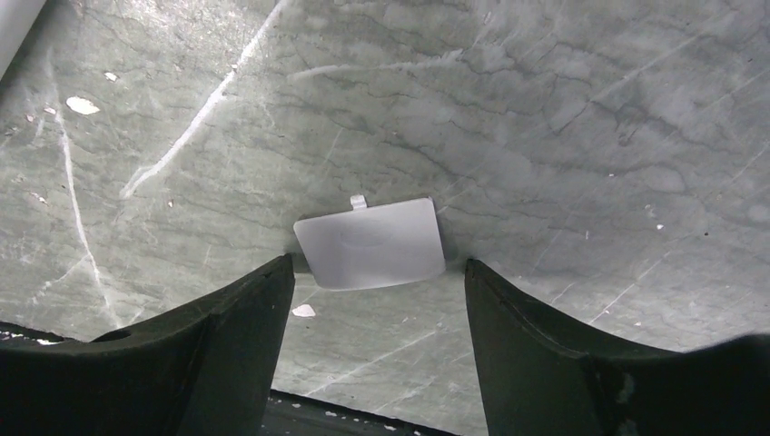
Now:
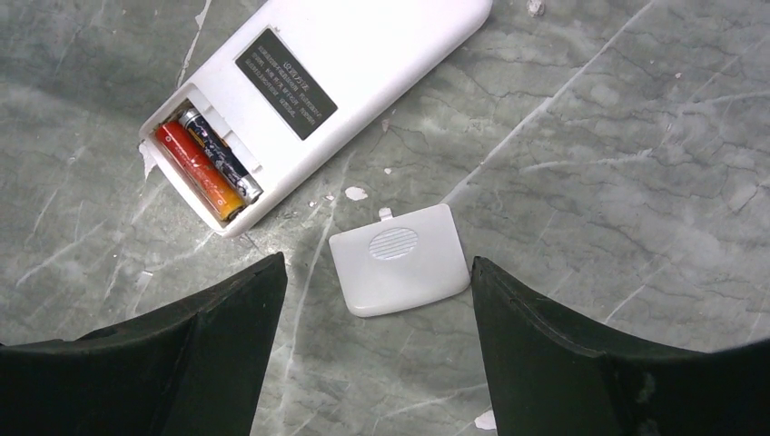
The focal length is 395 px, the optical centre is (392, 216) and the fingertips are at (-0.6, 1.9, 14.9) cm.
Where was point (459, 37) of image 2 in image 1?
out of view
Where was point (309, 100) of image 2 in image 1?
out of view
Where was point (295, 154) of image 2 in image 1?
out of view
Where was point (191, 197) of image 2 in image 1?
out of view
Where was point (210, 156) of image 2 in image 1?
out of view
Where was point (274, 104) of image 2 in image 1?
out of view
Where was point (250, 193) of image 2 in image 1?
out of view
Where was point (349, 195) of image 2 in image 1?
[74, 108]
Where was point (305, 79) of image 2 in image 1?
out of view
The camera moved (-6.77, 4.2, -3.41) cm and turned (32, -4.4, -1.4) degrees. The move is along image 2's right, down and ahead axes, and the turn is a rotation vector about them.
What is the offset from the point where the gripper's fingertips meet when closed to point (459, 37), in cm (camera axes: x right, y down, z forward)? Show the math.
Same point in image 1: out of view, so can't triangulate
Estimated depth ≈ 13.2 cm
Right of the camera = (x - centre x) * depth / focal length = (459 - 392) * 13.2 / 395 = 2.2 cm
Down from the camera = (y - centre y) * depth / focal length = (37 - 216) * 13.2 / 395 = -6.0 cm
From the fingertips = (right, down, depth) - fingertips = (2.2, -6.0, 13.2) - (-0.6, 1.9, 14.9) = (2.8, -7.9, -1.7) cm
Between the fingers? no
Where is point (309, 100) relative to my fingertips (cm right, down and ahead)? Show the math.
Same point in image 1: out of view, so can't triangulate
Estimated depth ≈ 13.5 cm
Right of the camera = (x - centre x) * depth / focal length = (309 - 392) * 13.5 / 395 = -2.8 cm
Down from the camera = (y - centre y) * depth / focal length = (100 - 216) * 13.5 / 395 = -4.0 cm
From the fingertips = (right, down, depth) - fingertips = (-2.8, -4.0, 13.5) - (-0.6, 1.9, 14.9) = (-2.2, -5.9, -1.4) cm
Between the fingers? no
